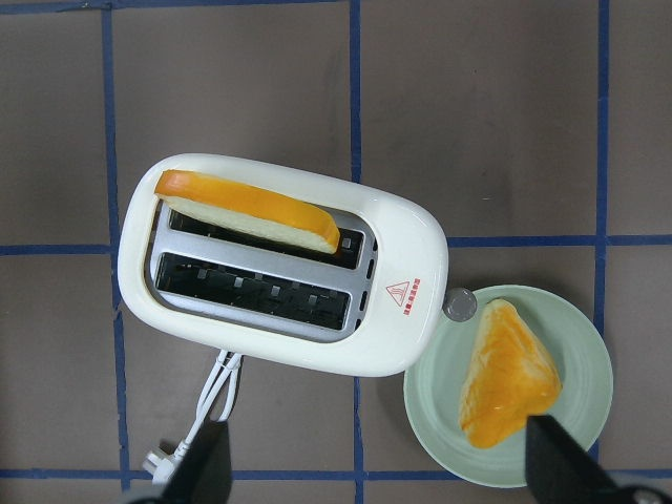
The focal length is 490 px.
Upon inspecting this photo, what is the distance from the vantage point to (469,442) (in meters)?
0.469

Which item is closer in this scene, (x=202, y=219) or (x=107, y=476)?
(x=202, y=219)

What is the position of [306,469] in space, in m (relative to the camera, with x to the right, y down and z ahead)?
(-0.033, 0.225, 0.505)

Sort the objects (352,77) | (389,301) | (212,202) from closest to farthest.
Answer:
(212,202), (389,301), (352,77)

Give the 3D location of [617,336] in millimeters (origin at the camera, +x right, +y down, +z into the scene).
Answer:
(278, 84, 484)

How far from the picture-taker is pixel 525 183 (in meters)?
0.477

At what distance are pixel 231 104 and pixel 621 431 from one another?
509 millimetres

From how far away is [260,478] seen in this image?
50.7 centimetres

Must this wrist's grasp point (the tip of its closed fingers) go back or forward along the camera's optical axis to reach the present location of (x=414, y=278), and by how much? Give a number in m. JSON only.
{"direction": "forward", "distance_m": 0.161}

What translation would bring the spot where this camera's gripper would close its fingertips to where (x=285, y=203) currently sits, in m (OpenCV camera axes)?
(-0.039, -0.083, 0.091)

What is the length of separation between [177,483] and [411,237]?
0.770 ft

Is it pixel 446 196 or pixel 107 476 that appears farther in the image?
pixel 107 476

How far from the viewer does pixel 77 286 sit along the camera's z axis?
50.0 centimetres

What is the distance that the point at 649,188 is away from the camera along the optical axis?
0.473 metres

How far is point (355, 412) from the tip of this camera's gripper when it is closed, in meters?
0.355

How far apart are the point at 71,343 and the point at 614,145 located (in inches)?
22.81

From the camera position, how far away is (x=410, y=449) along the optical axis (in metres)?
0.499

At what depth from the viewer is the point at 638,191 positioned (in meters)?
0.473

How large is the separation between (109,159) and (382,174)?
273 mm

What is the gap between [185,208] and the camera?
0.287m

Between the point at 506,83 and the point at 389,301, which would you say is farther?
the point at 506,83

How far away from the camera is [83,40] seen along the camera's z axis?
481 mm

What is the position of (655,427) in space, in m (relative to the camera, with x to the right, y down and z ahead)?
(0.320, 0.177, 0.489)

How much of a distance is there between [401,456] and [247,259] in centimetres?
29.5

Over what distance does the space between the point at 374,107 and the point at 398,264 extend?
0.215 meters

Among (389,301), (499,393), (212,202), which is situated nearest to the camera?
(212,202)

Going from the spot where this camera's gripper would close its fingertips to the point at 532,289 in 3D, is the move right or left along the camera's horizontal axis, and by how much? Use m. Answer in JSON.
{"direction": "right", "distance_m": 0.170}
